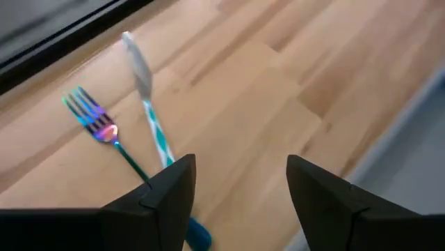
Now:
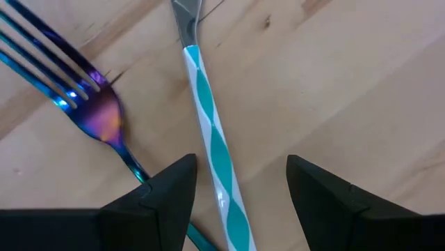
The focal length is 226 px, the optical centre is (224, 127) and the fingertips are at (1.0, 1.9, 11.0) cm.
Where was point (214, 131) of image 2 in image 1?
[158, 131]
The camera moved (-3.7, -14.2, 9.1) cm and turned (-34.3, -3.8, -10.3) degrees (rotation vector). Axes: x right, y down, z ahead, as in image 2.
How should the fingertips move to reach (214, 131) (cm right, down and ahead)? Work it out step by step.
In image 1: (158, 131)
Lens distortion: small
Corrected for the turn = (158, 131) rotated by (34.3, 3.8, 10.3) degrees = (177, -33)
Parallax in y = -33 − 131 = -164 px
Pixels from centre = -33 − 127 = -160 px
Depth = (focal length × move down − pixels from centre × move ahead) / parallax = (226 × (-14.2) − (-160) × 9.1) / (-164) = (-3209.2 − (-1456)) / (-164) = -1753.2 / (-164) = 10.7 cm
Right of the camera = (x − centre x) × depth / focal length = (214 − 224) × 10.7 / 226 = -0.5 cm
Down from the camera = (y − centre y) × depth / focal length = (131 − 127) × 10.7 / 226 = 0.2 cm
Offset = (right, down, depth) − fingertips = (-0.5, 0.2, 10.7) − (1.0, 1.9, 11.0) = (-1.5, -1.7, -0.3) cm
If I closed now, would that point be between the fingertips? maybe
